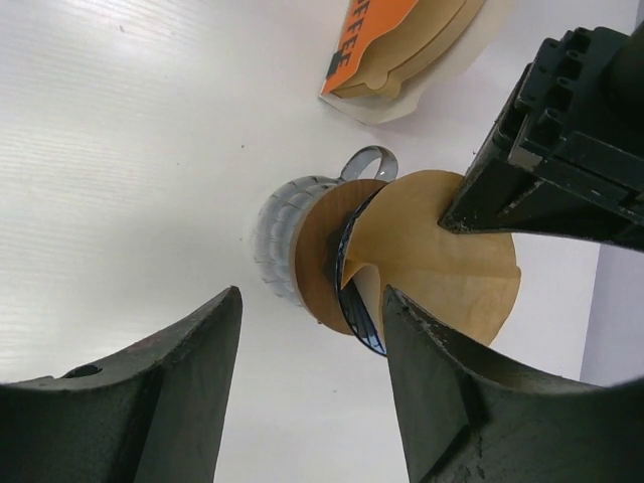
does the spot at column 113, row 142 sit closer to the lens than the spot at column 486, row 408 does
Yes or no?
no

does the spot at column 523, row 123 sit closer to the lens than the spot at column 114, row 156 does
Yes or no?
yes

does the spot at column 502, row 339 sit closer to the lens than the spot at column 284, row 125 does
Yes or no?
no

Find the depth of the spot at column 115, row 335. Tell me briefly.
It's 11.4 inches away.

